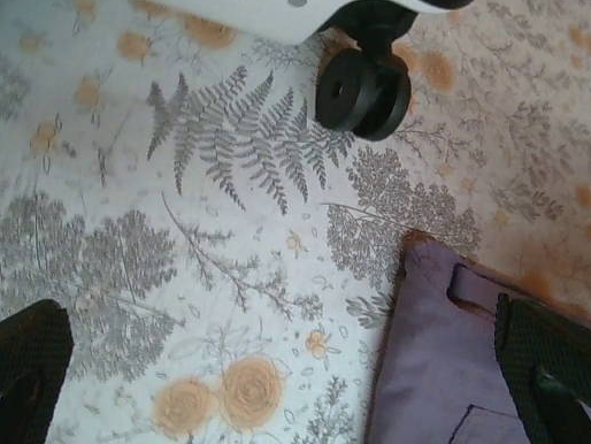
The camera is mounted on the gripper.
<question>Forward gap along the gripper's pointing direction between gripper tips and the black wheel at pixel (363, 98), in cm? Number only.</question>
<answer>20.4</answer>
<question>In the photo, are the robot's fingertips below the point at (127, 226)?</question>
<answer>yes</answer>
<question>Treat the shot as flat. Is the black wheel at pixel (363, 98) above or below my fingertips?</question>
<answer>above</answer>
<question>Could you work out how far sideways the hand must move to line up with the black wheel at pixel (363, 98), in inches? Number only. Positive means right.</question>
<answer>2.1</answer>
